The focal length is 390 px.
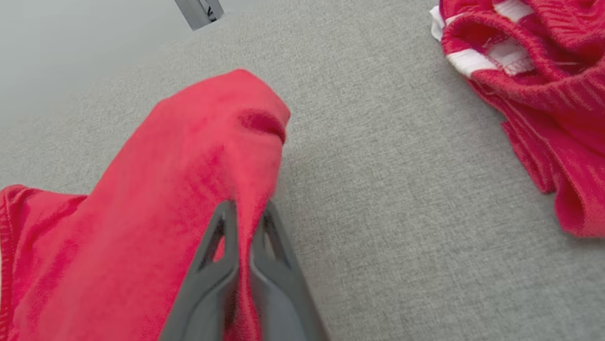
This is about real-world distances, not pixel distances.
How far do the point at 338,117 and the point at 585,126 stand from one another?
0.109 m

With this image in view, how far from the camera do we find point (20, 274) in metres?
0.189

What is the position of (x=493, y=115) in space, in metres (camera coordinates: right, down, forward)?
(0.088, -0.026, 0.197)

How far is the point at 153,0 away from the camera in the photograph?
615 mm

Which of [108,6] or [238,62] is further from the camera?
[108,6]

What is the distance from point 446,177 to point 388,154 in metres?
0.029

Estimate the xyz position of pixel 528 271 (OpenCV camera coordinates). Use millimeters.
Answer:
(81, 37, 153)

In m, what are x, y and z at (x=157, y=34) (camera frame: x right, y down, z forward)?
(-0.256, -0.242, 0.654)

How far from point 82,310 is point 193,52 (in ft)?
0.874

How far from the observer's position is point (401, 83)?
228 mm

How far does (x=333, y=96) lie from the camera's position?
0.235 m

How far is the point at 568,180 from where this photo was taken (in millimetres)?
153

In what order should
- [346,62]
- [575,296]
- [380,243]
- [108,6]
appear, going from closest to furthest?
[575,296] → [380,243] → [346,62] → [108,6]

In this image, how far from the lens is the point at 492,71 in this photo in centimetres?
18.5

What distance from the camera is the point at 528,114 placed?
0.168 metres

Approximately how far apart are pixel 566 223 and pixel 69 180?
291 millimetres

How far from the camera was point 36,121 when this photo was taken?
14.63 inches

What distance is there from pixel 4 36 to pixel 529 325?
0.799 metres

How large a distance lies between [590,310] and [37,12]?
30.00 inches

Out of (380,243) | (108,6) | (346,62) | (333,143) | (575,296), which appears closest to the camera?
(575,296)

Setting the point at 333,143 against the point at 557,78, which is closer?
the point at 557,78

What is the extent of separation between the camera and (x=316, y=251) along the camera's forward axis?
177mm

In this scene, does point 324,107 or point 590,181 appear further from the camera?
point 324,107
